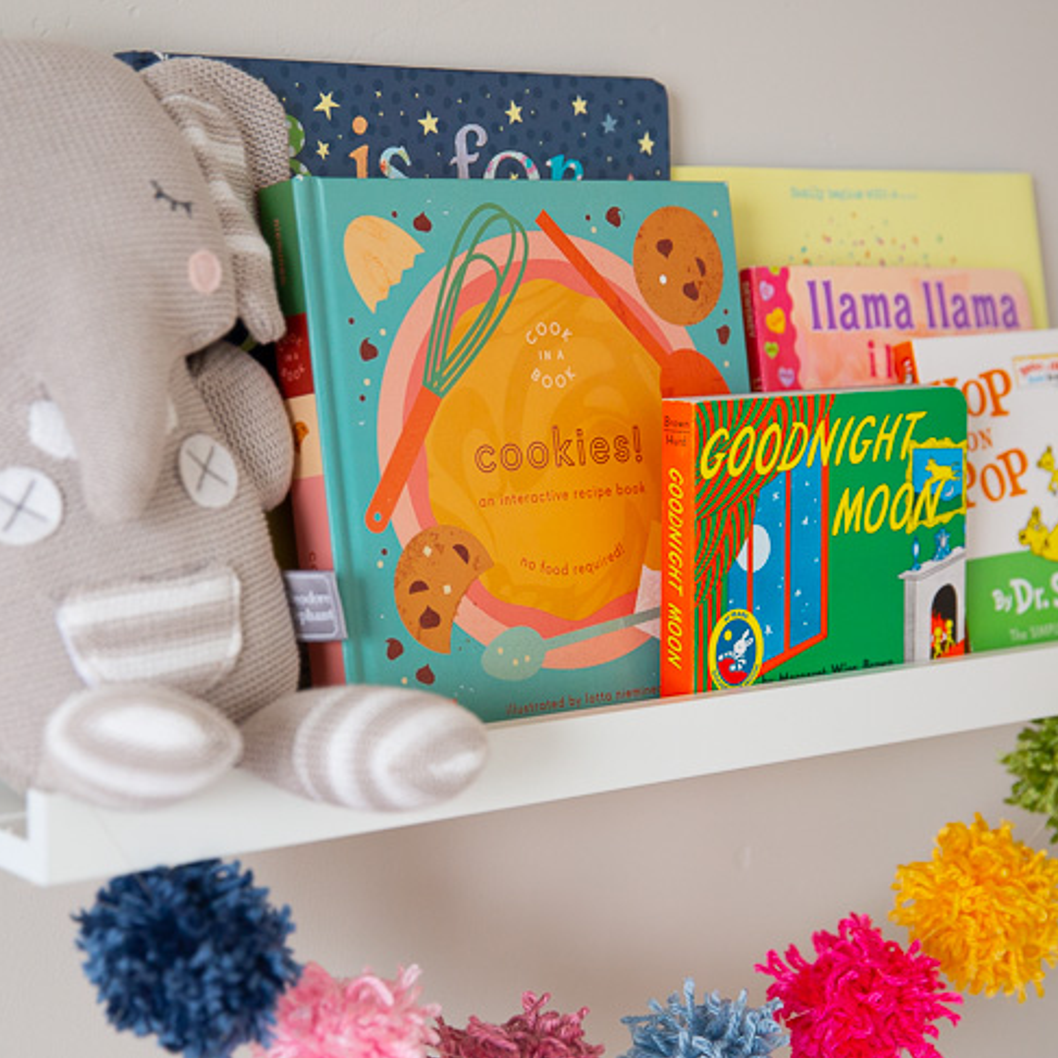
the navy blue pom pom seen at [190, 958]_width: 7.3 cm
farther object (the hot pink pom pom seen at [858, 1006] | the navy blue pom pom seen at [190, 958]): the hot pink pom pom
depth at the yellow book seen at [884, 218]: 103.4 cm
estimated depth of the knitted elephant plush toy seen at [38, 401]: 75.0 cm
